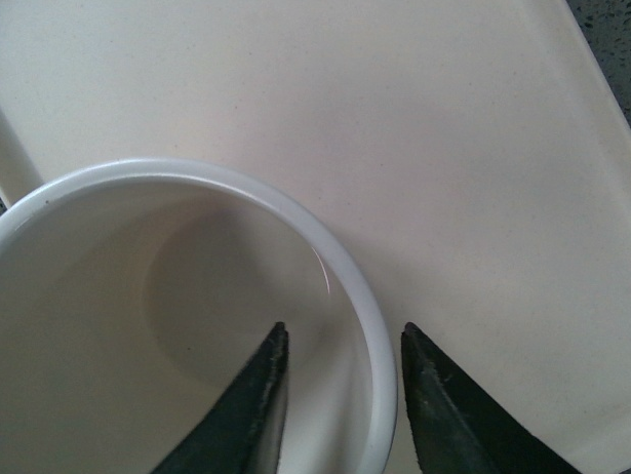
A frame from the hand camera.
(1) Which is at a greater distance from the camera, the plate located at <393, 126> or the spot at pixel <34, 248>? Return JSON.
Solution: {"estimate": "plate located at <393, 126>"}
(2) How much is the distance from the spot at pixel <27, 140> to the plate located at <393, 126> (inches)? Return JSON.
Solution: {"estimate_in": 5.8}
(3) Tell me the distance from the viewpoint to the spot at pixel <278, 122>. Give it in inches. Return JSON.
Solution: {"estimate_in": 6.4}
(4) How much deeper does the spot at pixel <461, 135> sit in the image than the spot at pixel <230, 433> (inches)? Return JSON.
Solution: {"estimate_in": 4.0}
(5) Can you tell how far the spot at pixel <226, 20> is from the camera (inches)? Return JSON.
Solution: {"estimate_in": 6.3}
